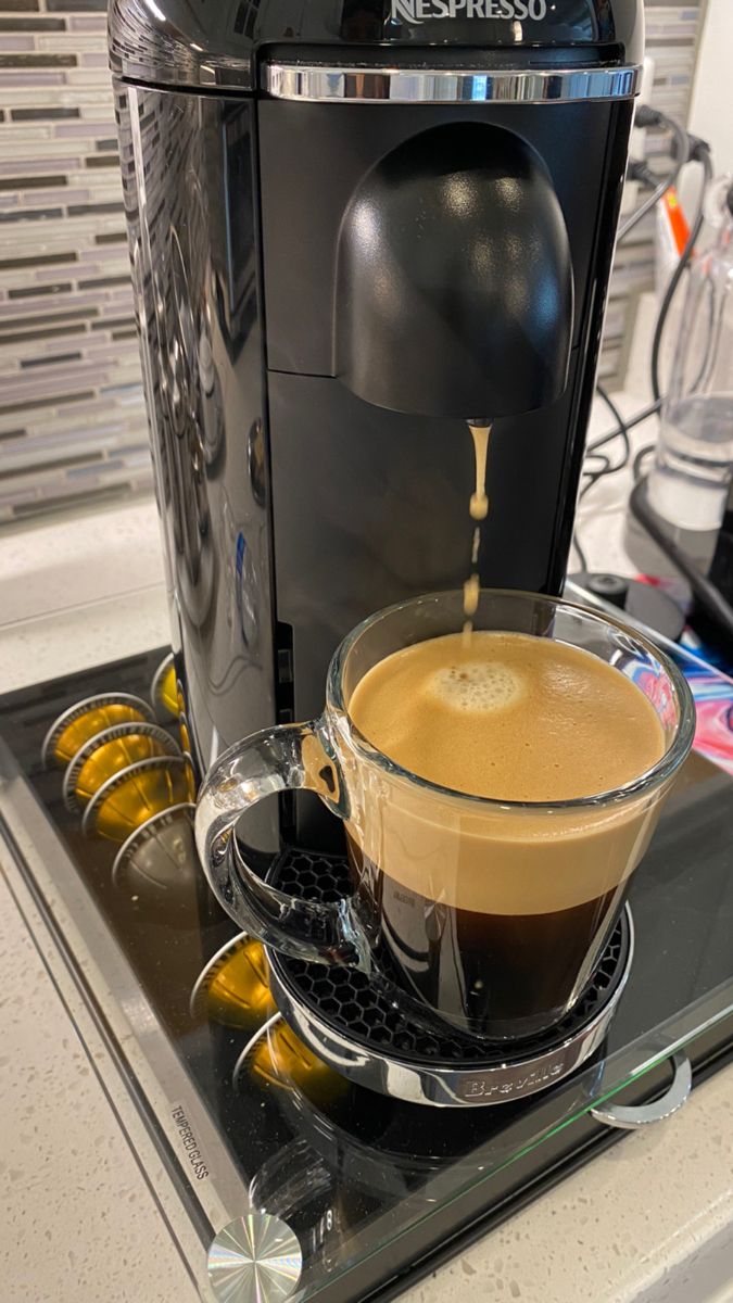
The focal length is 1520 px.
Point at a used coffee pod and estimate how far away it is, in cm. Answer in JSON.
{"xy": [112, 758], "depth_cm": 55.9}
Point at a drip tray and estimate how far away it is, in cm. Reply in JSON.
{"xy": [414, 1049], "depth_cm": 44.5}
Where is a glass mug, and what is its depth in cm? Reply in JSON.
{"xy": [446, 848], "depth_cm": 41.2}
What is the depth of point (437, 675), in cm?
46.6
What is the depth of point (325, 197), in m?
0.39
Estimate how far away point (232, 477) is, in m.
0.43
